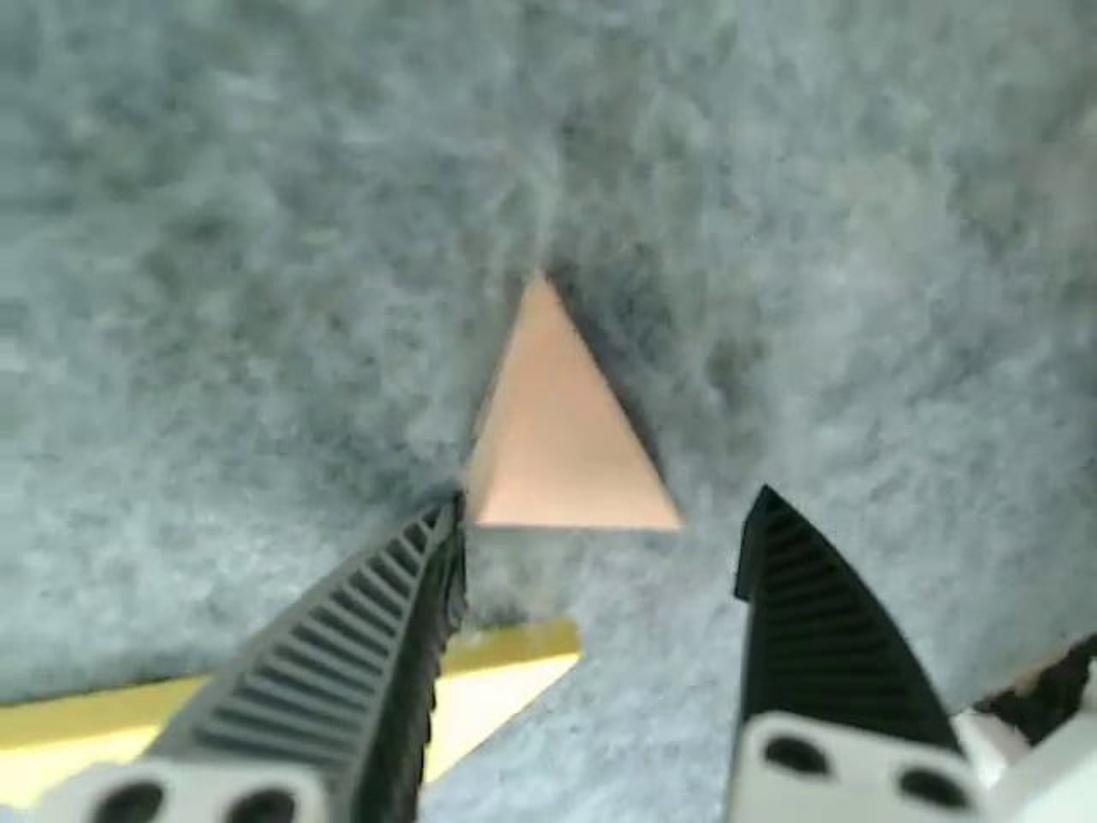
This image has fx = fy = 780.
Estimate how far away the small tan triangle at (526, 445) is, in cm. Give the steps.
Real size ≈ 2.9 cm
Edges: (468, 478), (613, 399)
Apparent size = √((613 - 468)² + (478 - 399)²) = 165 px
Depth = focal length × real size / apparent size = 780 × 2.9 / 165 = 13.7 cm
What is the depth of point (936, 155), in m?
0.123
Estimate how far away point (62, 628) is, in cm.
12.9
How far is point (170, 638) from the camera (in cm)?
13.8
